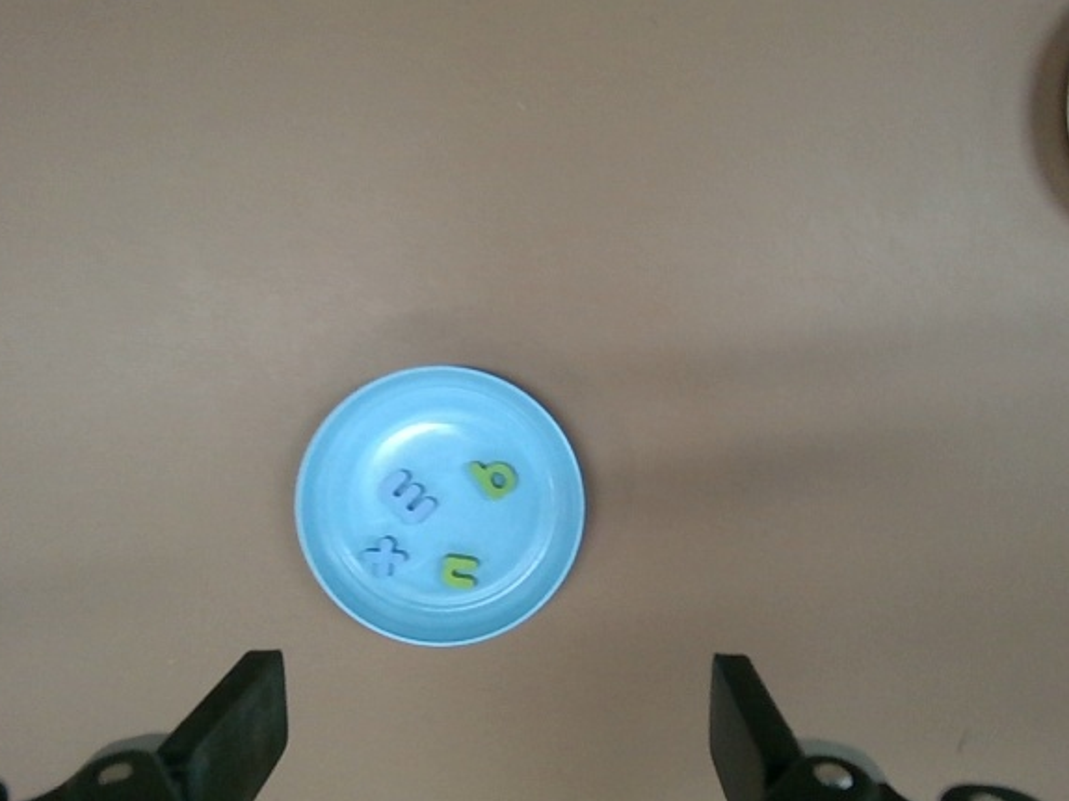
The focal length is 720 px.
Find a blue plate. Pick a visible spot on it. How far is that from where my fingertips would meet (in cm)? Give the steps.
Where the fingertips would meet: pixel (498, 694), depth ≈ 16.4 cm
Blue plate: pixel (445, 506), depth ≈ 52.3 cm
Forward = object depth - fingertip depth = 52.3 - 16.4 = 35.9 cm
Right of the fingertips ≈ -6.1 cm
Down from the fingertips ≈ -0.1 cm
Distance = √(forward² + right² + down²) = √(35.9² + (-6.1)² + (-0.1)²) = 36.4 cm
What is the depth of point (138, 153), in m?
0.488
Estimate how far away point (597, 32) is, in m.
0.499
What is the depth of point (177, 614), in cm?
52.5
